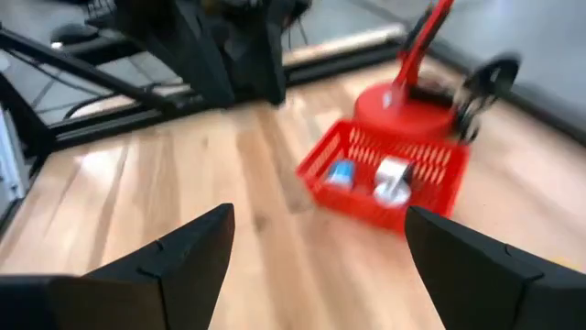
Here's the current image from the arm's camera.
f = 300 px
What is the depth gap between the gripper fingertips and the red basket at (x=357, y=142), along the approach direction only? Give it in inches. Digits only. 10.9
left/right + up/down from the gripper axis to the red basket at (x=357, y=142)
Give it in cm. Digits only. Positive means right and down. (+7.2, +5.1)
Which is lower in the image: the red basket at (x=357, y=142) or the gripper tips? the gripper tips
